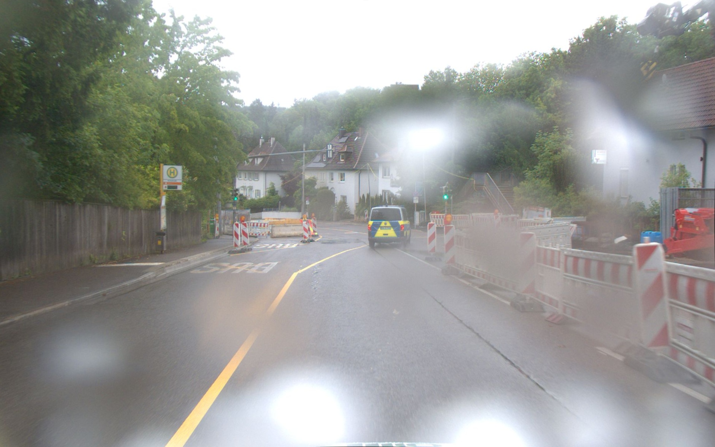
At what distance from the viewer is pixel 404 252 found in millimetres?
25126

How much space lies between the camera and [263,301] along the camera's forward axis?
36.9 feet

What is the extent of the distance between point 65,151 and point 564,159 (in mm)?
25432

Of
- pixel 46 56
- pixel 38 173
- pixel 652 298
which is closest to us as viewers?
pixel 652 298

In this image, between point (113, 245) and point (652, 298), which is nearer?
point (652, 298)

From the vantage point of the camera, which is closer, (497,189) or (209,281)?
(209,281)

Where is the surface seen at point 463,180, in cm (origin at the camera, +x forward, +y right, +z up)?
(5661, 946, 353)

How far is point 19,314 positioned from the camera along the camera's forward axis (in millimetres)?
9271

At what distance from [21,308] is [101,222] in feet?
29.0

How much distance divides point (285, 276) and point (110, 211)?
6946mm

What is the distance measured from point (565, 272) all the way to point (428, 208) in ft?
144

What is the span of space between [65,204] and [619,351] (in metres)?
13.9

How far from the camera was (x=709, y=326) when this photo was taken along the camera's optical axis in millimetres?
5613

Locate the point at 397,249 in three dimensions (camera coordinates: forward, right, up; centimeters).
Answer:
(2684, 153, -128)

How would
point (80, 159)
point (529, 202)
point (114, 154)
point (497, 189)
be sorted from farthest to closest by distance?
point (497, 189)
point (529, 202)
point (114, 154)
point (80, 159)

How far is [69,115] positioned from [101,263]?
639 cm

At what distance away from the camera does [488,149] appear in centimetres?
4944

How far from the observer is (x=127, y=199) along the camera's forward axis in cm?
1954

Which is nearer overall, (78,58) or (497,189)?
(78,58)

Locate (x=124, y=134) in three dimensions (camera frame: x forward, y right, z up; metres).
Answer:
(16.34, -6.49, 2.21)

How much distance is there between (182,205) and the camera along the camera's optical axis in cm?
2626

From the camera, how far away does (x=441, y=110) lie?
53.9m

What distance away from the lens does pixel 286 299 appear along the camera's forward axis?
37.8 ft
